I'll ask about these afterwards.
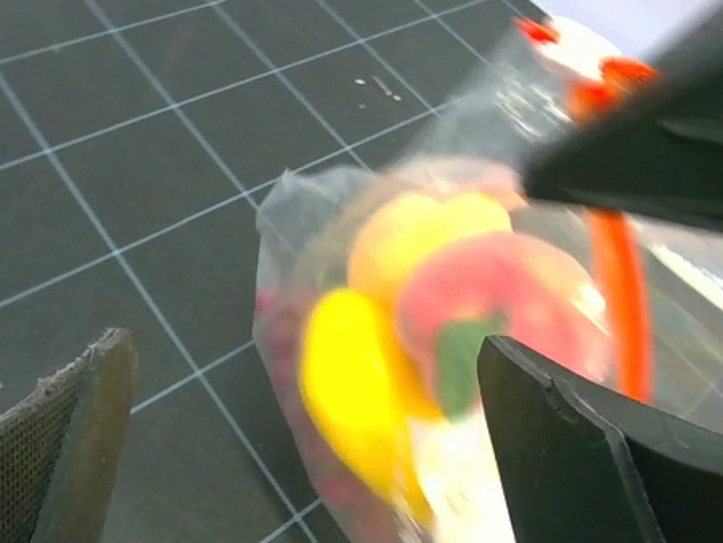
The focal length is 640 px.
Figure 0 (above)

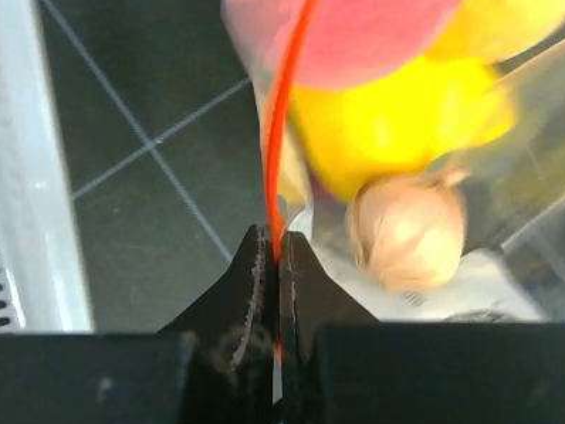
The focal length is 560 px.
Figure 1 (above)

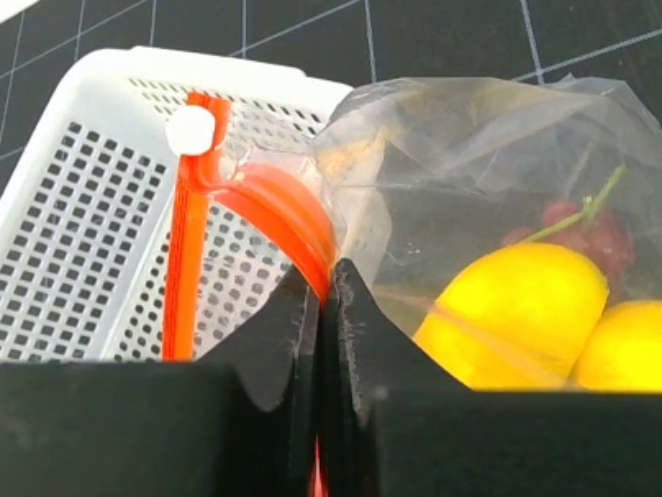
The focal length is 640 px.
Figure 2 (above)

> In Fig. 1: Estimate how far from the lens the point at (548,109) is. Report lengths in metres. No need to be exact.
around 0.38m
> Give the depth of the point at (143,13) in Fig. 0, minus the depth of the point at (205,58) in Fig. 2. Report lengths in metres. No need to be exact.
0.22m
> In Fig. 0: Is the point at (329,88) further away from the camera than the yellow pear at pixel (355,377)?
yes
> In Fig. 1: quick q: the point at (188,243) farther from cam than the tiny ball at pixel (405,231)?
yes
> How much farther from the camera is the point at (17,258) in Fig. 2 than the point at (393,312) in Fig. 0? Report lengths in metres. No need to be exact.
0.18m
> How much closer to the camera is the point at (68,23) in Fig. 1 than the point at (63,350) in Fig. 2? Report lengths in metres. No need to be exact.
0.18m
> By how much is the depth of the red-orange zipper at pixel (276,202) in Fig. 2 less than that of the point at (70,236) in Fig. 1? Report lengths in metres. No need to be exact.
0.09m
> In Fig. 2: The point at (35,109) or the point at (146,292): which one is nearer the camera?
the point at (146,292)
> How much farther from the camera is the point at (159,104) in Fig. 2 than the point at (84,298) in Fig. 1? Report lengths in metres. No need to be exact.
0.21m
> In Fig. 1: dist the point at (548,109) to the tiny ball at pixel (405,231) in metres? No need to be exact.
around 0.23m
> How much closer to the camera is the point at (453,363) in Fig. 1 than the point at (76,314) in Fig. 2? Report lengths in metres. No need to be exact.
0.42m
